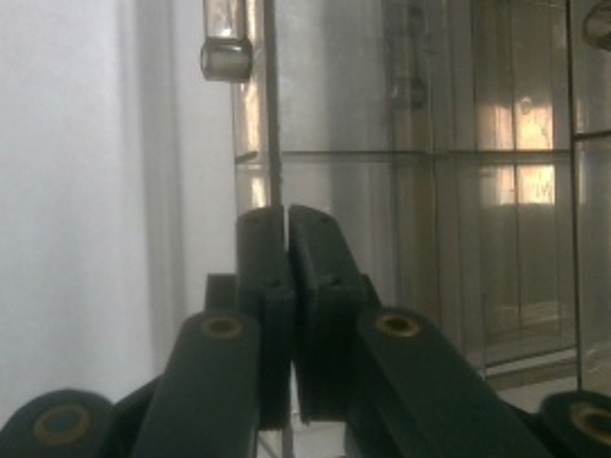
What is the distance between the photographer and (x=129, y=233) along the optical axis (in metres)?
0.15

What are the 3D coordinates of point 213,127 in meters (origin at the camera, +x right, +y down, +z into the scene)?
(-0.032, -0.035, 0.163)

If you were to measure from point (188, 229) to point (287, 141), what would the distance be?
4.9 centimetres

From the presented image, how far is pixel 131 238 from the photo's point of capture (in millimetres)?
151

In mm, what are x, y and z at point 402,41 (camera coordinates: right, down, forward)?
(37, -73, 195)

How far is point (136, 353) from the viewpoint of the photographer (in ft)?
0.50

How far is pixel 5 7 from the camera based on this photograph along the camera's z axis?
130 mm

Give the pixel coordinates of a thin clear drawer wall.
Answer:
[271,91]

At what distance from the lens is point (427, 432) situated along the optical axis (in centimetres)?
5.5

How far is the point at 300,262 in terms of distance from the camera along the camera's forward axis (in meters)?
0.09

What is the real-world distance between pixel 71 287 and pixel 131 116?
0.187 feet

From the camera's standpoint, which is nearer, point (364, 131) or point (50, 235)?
point (50, 235)

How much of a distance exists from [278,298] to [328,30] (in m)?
0.14

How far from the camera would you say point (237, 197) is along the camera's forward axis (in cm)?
16.7

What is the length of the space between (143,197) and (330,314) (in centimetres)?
9.7

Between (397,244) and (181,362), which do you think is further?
(397,244)

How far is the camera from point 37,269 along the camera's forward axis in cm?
13.7

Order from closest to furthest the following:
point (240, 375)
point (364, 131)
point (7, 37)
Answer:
point (240, 375) < point (7, 37) < point (364, 131)
